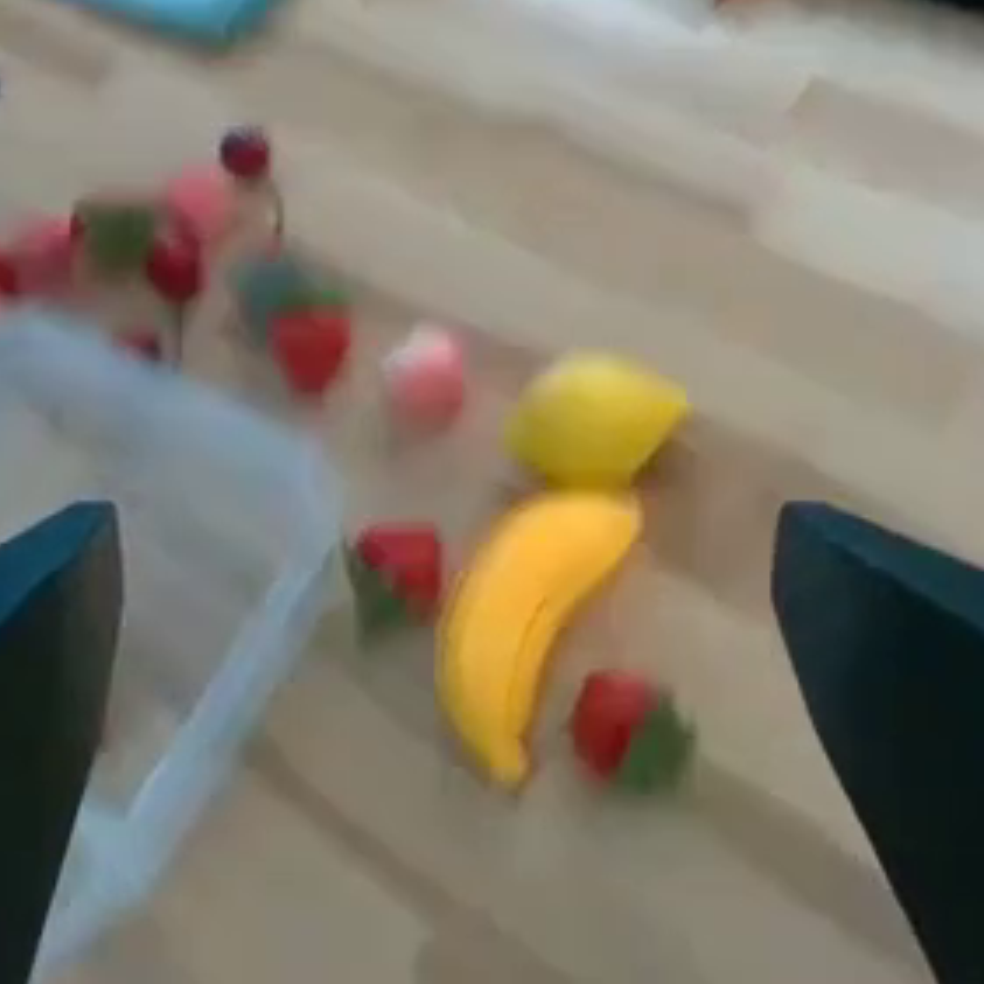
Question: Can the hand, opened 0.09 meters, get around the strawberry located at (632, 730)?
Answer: yep

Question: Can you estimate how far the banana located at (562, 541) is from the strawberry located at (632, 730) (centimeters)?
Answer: I'd say 6.2 centimeters.

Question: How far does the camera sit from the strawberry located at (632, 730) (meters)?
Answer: 0.330 meters from the camera.

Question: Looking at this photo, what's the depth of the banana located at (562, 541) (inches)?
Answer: Roughly 14.4 inches.

